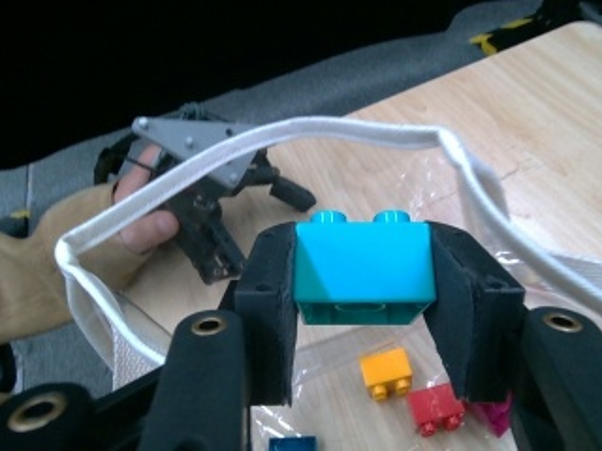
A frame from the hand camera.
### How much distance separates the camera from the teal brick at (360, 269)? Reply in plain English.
9.2 cm, roughly.

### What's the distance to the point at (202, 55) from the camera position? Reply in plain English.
It's roughly 124.7 cm from the lens.

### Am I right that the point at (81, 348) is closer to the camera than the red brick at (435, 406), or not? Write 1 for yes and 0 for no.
0

